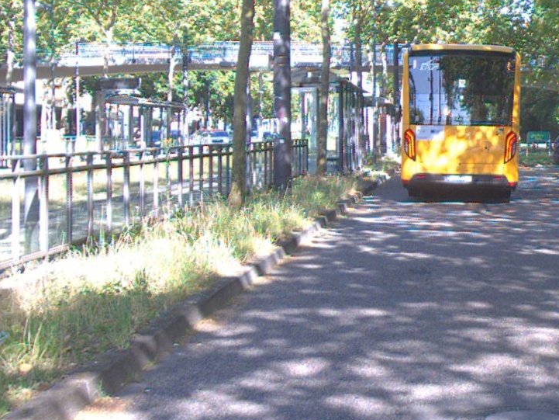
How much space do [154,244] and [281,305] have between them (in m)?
1.79

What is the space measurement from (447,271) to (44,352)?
6.31 metres

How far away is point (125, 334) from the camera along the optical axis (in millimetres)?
8339

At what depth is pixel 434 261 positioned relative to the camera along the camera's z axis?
1443 centimetres

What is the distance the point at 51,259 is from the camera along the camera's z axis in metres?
11.4

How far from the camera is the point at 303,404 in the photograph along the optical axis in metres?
7.06

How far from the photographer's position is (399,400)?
23.4ft

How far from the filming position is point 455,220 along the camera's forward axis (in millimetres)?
20326

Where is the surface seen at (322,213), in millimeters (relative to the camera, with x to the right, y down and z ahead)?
(685, 58, 20004)

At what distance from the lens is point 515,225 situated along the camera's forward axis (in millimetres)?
19416

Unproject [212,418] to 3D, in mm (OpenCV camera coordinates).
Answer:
(-347, 1062, 6912)

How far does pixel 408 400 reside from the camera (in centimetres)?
710

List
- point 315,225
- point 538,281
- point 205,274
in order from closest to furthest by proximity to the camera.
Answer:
1. point 205,274
2. point 538,281
3. point 315,225

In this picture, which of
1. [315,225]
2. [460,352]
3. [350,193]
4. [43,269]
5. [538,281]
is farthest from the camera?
[350,193]

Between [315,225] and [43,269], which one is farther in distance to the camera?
[315,225]

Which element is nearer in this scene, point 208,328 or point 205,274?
point 208,328

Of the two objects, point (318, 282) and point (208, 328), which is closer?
point (208, 328)

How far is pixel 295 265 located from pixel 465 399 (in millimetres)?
7057

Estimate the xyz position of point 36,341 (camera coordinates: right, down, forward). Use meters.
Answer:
(-1.47, 0.76, 8.07)

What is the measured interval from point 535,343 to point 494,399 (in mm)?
2024

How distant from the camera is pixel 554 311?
1040 cm

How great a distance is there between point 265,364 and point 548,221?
42.9 feet

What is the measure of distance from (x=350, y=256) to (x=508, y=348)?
6300 mm
